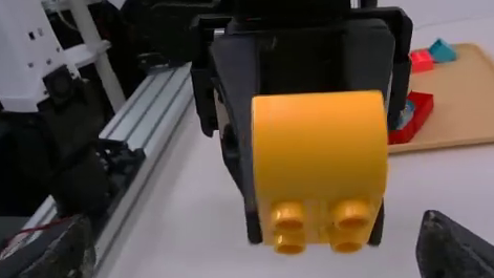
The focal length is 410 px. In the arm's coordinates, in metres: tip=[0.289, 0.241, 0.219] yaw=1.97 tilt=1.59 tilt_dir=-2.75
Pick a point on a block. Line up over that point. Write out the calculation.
Block: pixel (321, 158)
Going straight down, the gripper lands: below the image
Gap right in the image ≈ 0.018 m
Gap up in the image ≈ 0.007 m
Image right, in the arm's axes = (cos(yaw), sin(yaw)) = (cos(1.97), sin(1.97)) = (-0.389, 0.921)
Image up, in the arm's axes = (-sin(yaw), cos(yaw)) = (-0.921, -0.389)
Move = gap right * image right + gap up * image up = 0.018 * (-0.389, 0.921) + 0.007 * (-0.921, -0.389) = (-0.013, 0.014) m
New position = tip + move = (0.289, 0.241) + (-0.013, 0.014) = (0.276, 0.255) m
Distance to move = sqrt((-0.013)^2 + 0.014^2) = 0.019 m
Already lined up (within 0.02 m)? 0.019 < 0.02, so yes
